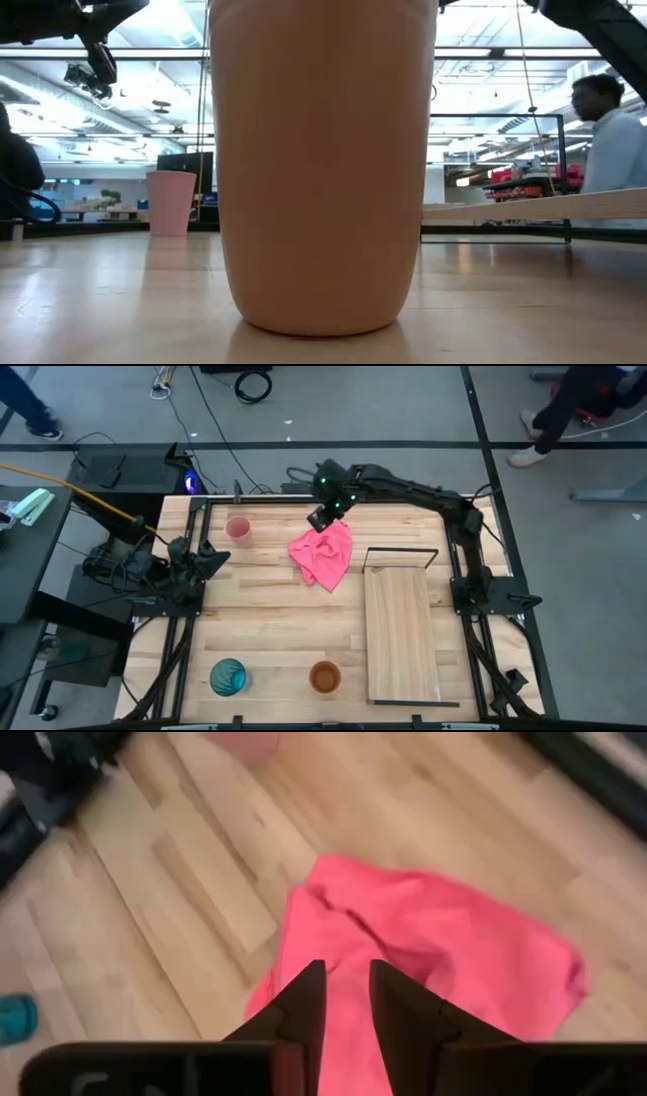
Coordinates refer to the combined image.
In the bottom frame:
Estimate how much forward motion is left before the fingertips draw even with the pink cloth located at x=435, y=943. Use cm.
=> 12.0 cm
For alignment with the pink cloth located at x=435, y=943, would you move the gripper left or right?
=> Right
